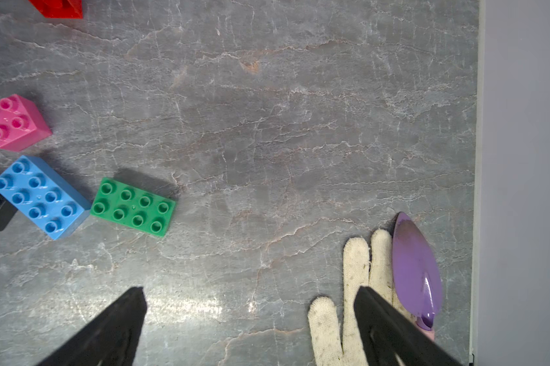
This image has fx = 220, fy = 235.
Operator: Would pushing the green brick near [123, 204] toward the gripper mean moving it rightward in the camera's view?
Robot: yes
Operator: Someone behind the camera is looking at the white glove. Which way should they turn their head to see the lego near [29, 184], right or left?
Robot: left
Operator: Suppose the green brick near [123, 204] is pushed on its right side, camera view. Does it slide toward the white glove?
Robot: no
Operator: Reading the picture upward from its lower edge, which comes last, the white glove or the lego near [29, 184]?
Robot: the lego
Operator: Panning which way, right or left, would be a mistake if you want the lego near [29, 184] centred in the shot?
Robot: right
